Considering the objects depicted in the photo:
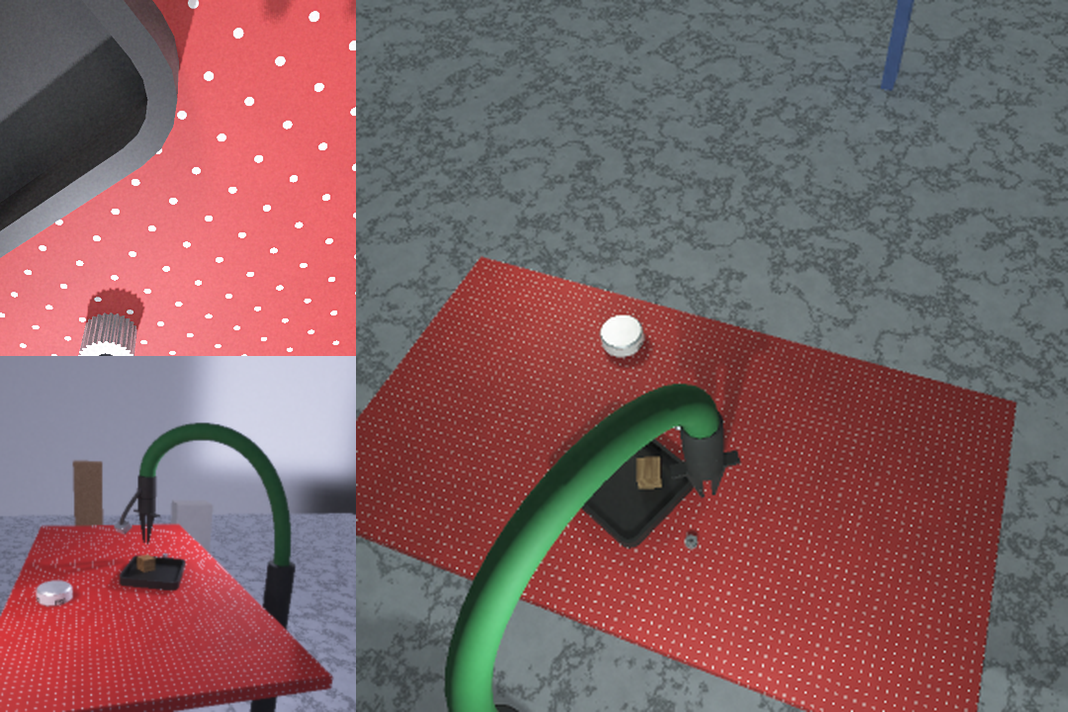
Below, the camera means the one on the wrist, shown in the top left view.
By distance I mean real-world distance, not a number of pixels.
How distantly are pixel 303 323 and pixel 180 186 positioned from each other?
0.278ft

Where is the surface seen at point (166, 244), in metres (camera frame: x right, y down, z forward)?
(-0.004, 0.023, 0.159)

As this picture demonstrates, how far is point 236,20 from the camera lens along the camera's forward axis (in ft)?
0.379

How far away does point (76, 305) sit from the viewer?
177 millimetres

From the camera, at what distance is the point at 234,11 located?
0.114 meters

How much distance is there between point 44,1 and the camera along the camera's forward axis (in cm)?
11.1

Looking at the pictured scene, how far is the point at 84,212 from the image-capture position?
151 millimetres

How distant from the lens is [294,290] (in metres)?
0.171

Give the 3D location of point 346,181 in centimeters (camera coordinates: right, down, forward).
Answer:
(5.4, 0.1, 14.3)

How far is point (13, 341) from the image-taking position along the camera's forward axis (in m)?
0.190

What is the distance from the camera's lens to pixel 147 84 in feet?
0.329

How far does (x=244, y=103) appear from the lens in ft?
0.421

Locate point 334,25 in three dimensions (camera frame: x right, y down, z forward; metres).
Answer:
(0.041, -0.039, 0.115)
